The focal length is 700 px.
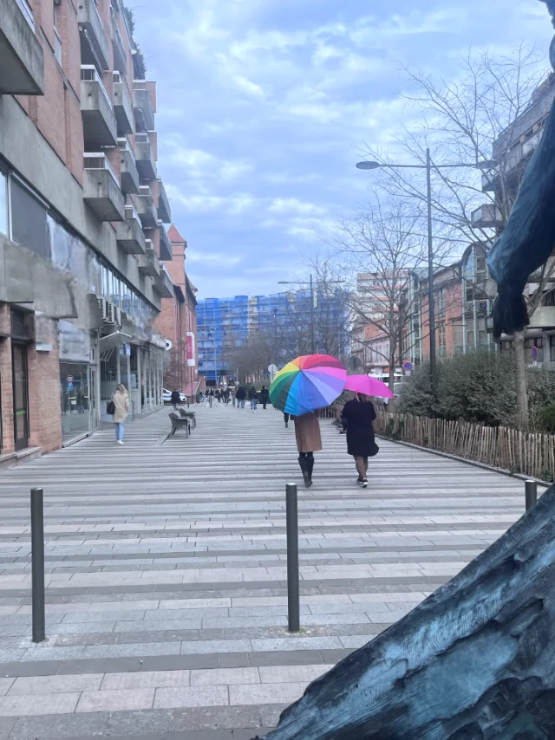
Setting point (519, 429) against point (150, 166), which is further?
point (150, 166)

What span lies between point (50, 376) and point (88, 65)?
1059 centimetres

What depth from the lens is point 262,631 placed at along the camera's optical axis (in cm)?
486

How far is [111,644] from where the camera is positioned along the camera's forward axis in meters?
4.67

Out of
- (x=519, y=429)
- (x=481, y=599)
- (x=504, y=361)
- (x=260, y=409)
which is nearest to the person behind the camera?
(x=481, y=599)

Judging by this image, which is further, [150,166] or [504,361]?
[150,166]

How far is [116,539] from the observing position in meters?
7.72

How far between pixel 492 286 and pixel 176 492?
36.1 feet

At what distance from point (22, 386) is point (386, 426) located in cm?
1044

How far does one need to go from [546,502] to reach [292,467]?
12317 millimetres

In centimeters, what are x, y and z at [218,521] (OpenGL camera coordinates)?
(-73, -186, -865)

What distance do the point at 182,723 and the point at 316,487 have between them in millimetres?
7724

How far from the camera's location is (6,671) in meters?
4.23

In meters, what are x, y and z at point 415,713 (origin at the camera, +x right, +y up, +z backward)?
(0.29, -0.73, -1.49)

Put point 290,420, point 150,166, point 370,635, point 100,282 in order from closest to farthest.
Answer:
point 370,635 → point 100,282 → point 290,420 → point 150,166

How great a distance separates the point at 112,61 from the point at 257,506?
23.6m

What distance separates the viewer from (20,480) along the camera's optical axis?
12422mm

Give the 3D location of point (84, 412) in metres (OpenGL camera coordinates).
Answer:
(-6.21, -1.35, -22.61)

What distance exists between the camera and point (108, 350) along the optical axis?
88.8ft

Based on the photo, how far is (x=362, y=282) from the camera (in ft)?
94.6

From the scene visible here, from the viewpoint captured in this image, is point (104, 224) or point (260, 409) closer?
point (104, 224)

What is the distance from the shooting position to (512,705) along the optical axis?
1.35 metres

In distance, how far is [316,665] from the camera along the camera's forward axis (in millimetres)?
4262
